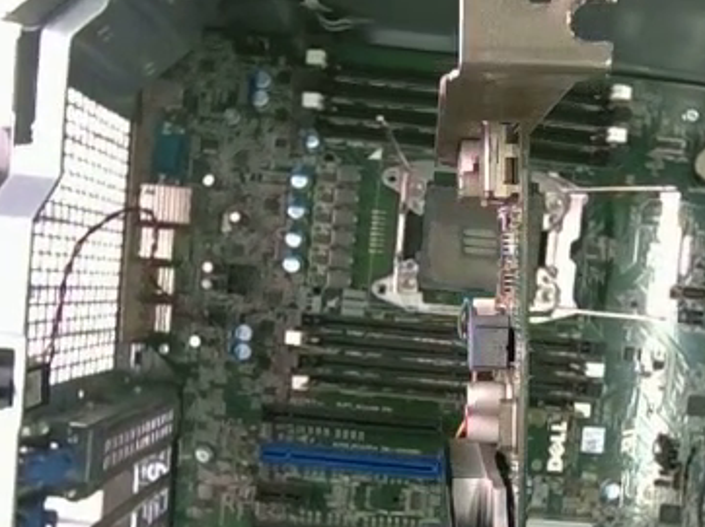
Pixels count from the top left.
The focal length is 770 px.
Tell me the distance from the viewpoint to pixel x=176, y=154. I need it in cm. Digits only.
39.4
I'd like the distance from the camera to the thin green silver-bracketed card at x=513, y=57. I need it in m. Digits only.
0.118
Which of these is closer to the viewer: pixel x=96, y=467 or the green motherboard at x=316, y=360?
pixel x=96, y=467
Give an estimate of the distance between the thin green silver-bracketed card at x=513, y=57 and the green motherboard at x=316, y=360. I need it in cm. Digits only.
27.9
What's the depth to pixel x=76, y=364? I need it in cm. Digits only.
32.2
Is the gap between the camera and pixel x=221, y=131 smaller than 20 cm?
No.
